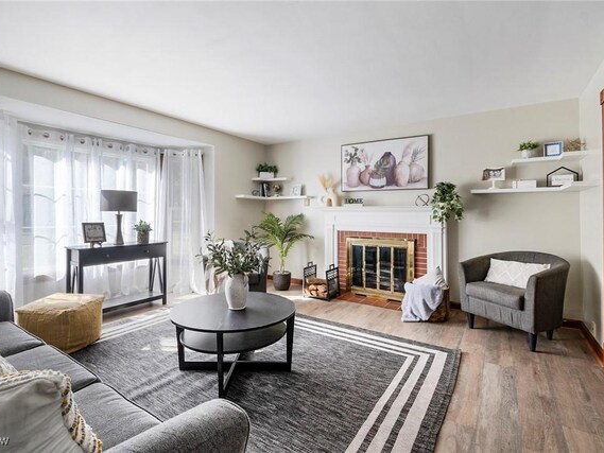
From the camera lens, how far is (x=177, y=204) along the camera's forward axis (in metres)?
4.61

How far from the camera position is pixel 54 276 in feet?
11.7

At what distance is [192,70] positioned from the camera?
2.61 meters

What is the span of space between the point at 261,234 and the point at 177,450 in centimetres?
466

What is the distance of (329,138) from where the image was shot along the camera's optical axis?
4.96 metres

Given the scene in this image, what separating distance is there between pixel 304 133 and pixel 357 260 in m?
2.08

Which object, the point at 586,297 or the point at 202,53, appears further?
the point at 586,297

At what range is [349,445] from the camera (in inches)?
64.0

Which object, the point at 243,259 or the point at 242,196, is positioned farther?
the point at 242,196

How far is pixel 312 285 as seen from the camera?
4.39m

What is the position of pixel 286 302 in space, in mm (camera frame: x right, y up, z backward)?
(-134, -621, -2528)

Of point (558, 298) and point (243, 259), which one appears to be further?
point (558, 298)

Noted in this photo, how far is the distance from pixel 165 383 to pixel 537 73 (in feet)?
12.9

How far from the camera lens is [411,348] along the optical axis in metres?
2.80

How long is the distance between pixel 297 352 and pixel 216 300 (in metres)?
0.83

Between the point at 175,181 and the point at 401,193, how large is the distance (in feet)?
10.8

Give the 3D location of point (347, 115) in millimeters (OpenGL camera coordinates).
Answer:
(558, 1379, -3882)

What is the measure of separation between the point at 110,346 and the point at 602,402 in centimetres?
364

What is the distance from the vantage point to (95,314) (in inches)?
107

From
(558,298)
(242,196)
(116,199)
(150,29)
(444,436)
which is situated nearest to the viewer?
(444,436)

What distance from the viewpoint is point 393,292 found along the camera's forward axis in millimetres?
4300

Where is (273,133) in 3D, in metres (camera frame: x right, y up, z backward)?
(-0.44, 1.42, -4.74)

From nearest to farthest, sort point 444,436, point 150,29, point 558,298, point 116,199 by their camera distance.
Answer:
point 444,436, point 150,29, point 558,298, point 116,199
